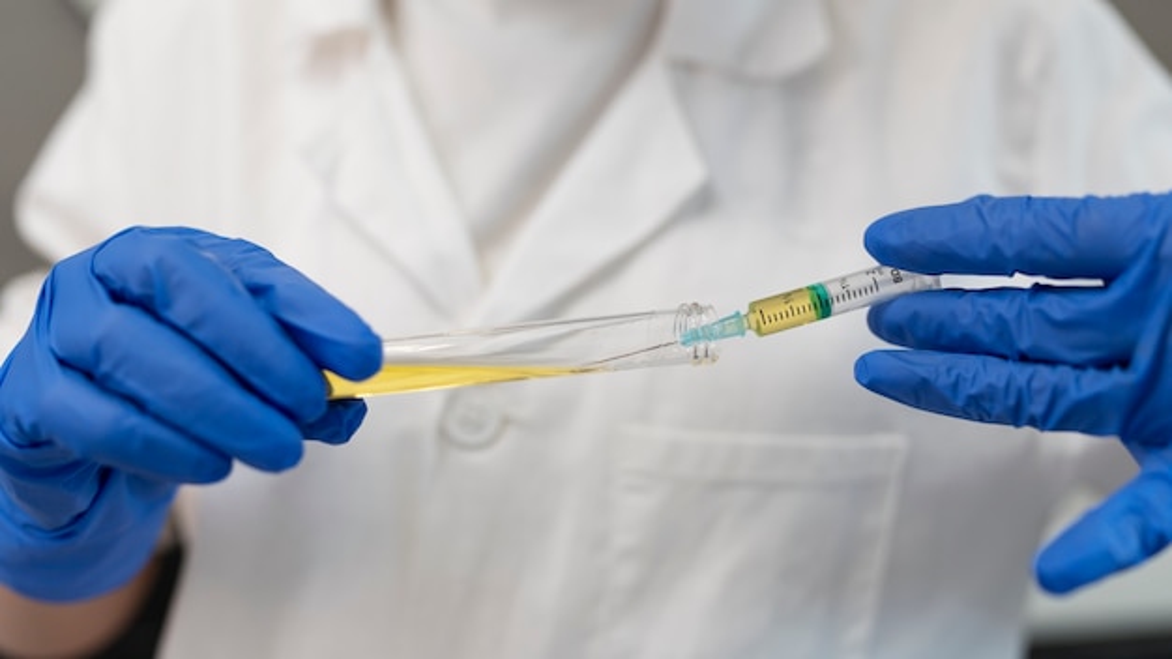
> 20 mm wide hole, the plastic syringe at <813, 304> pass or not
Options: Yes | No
Yes
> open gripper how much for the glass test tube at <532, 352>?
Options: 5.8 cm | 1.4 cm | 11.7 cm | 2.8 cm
1.4 cm
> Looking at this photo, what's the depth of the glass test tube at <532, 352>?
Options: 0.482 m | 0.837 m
0.482 m
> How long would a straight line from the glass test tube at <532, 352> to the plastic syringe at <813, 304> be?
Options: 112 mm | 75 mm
75 mm
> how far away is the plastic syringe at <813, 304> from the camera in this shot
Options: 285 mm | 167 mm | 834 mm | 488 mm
488 mm
